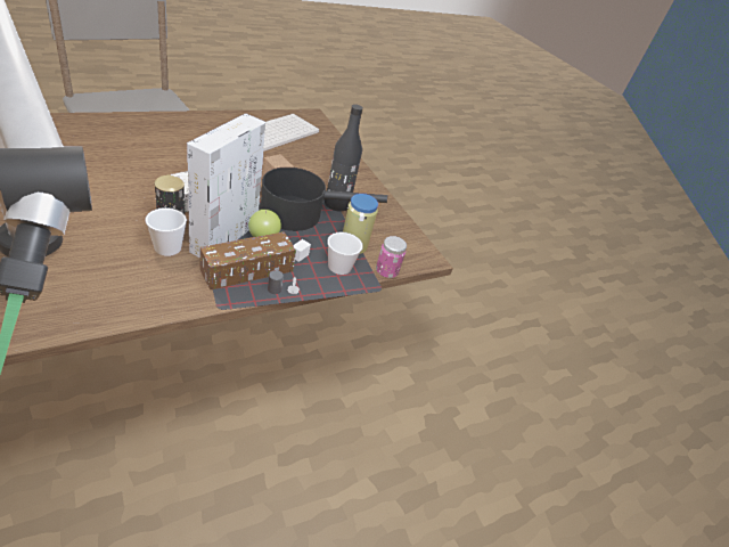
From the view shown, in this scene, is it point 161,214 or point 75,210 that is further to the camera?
point 161,214

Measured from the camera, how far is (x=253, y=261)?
1.153 meters

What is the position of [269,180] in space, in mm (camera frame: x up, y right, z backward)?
(255, -261, -1402)

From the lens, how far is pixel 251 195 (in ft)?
4.119

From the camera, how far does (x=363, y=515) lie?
150.7 centimetres

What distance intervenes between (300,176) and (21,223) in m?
0.824

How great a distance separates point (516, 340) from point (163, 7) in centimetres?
198.2

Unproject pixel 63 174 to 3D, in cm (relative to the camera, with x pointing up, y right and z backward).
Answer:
(13.4, -40.9, -69.5)

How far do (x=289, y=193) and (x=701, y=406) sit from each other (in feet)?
6.279

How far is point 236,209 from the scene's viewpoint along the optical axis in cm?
121.8

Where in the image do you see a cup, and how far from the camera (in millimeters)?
(345, 246), 1295 millimeters

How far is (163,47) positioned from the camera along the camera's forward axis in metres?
2.122

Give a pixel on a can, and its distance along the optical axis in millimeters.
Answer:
(170, 193), 1193 millimeters

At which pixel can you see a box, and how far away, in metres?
(246, 260), 1.140 metres

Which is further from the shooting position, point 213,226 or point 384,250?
point 384,250

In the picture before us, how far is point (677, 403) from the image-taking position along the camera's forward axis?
2.112 m

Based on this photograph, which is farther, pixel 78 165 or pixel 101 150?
pixel 101 150

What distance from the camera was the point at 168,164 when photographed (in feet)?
4.838

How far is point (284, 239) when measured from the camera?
3.995 feet

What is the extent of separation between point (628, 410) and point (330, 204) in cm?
147.3
